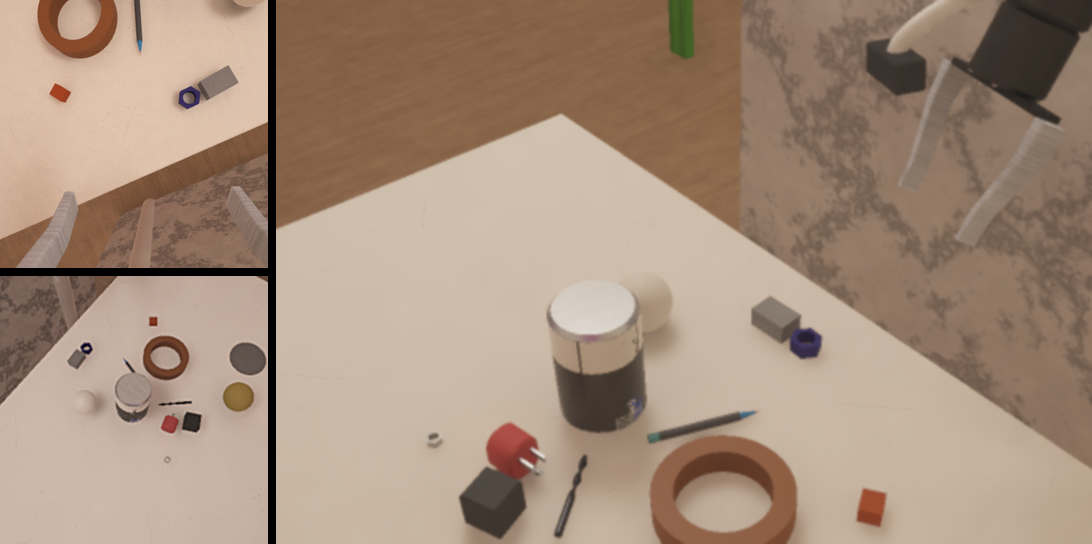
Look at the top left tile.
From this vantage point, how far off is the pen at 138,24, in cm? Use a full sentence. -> The distance from the camera to the pen at 138,24 is 26.7 cm.
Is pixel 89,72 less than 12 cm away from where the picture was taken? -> no
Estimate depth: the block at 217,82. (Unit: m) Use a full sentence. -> The estimated depth of the block at 217,82 from the camera is 0.245 m.
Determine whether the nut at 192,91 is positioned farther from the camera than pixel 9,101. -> no
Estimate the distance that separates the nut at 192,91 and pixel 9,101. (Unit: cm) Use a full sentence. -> A string stretched from the nut at 192,91 to pixel 9,101 would measure 28.1 cm.
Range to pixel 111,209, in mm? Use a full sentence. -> Looking through the camera, pixel 111,209 is about 1146 mm away.
